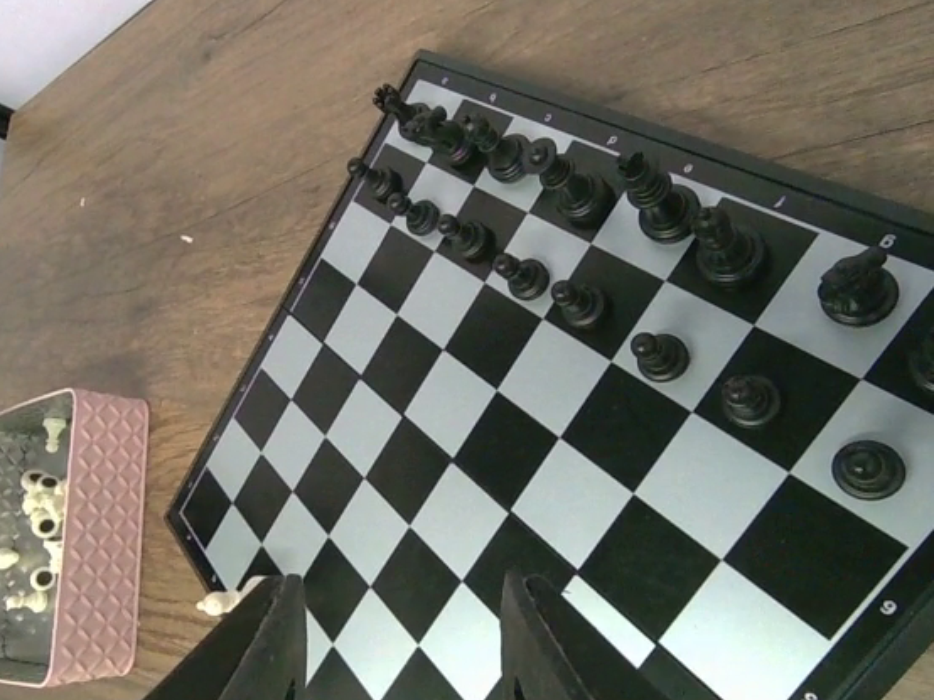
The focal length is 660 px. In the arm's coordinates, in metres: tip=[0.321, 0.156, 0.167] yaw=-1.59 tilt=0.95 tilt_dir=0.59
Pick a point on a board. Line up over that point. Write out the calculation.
Board: at (422, 437)
Going straight down, the gripper lands at: (682, 596)
Error right in the picture ~ -0.094 m
Error up in the picture ~ 0.059 m
Picture right, in the arm's axes = (cos(yaw), sin(yaw)) = (cos(-1.59), sin(-1.59)) = (-0.019, -1.000)
Picture up, in the arm's axes = (-sin(yaw), cos(yaw)) = (1.000, -0.019)
Move = error right * picture right + error up * picture up = -0.094 * (-0.019, -1.000) + 0.059 * (1.000, -0.019) = (0.061, 0.093) m
Target = tip + move = (0.321, 0.156) + (0.061, 0.093) = (0.382, 0.249) m
Length of the move = sqrt(0.061**2 + 0.093**2) = 0.111 m
Lined up to begin with (within 0.02 m)? 0.111 >= 0.02, so no
